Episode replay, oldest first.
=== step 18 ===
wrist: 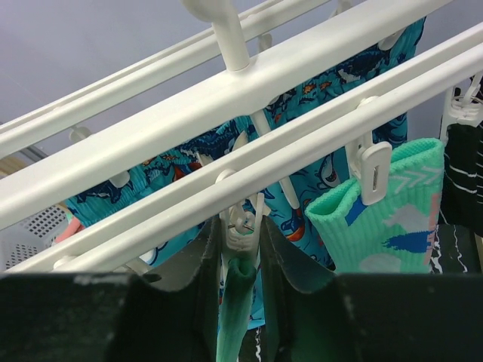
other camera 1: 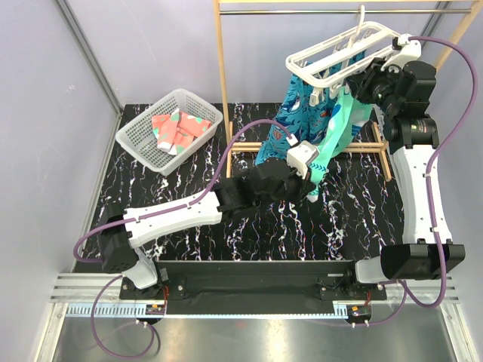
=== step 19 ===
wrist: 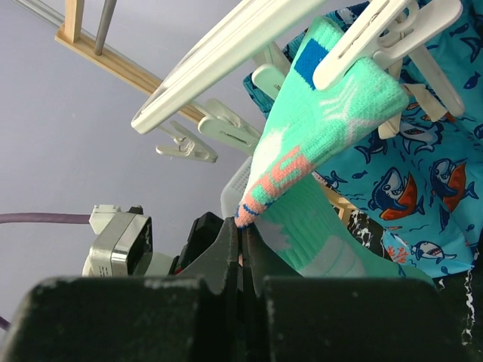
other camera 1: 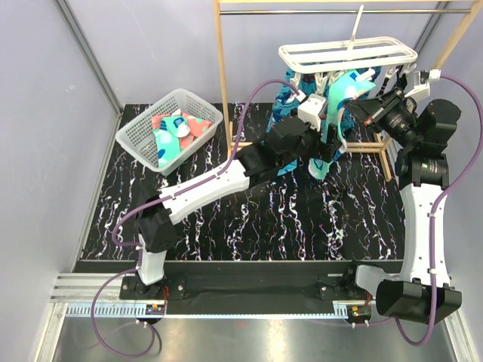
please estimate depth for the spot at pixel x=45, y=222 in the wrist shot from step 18 about 30.0 in
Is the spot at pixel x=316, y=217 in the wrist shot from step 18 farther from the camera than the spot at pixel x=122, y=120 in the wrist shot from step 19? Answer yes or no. no
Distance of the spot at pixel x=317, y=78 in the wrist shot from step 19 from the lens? about 4.7 in
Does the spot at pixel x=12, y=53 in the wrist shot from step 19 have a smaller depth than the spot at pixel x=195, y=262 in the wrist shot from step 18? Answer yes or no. no
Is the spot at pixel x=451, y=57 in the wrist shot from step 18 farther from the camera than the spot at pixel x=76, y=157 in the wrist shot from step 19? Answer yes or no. no
